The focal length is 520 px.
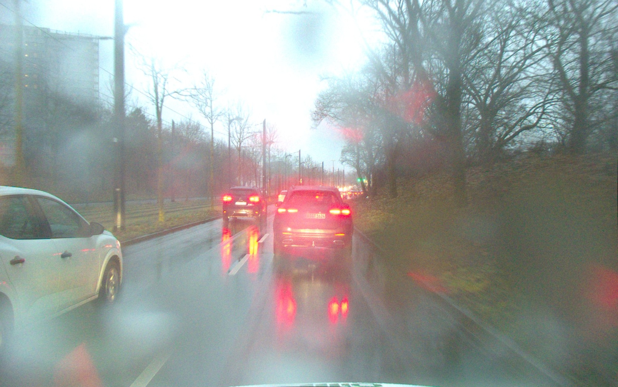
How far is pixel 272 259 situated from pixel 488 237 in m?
4.52

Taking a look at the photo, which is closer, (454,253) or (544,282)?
(544,282)

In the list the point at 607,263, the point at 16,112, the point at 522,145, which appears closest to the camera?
the point at 607,263

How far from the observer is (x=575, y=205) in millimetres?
9522

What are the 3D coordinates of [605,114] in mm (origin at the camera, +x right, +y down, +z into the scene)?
(8982, -2236, 16013)

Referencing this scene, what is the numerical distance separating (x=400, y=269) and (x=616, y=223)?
4151mm

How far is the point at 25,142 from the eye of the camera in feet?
35.1

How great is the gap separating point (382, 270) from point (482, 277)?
330cm

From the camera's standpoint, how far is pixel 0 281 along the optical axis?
4142 mm

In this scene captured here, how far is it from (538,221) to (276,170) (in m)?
5.34

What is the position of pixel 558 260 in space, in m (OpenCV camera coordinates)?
(3.55, 0.97, 7.57)

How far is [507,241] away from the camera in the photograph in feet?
32.5

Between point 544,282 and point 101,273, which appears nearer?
point 101,273

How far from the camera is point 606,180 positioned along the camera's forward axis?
32.7 ft

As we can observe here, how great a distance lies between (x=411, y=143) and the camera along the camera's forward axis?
30.0m

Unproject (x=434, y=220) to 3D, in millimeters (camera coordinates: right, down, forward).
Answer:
(3398, 814, 14623)

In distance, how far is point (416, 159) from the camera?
33.0 m

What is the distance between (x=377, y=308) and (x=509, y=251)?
3094 mm

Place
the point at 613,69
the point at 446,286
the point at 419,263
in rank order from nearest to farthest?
the point at 446,286 → the point at 419,263 → the point at 613,69

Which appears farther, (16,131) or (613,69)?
(613,69)

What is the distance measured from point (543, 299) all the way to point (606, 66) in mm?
11030

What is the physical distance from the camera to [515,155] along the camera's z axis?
19.2 meters

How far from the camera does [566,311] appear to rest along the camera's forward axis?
17.8 feet
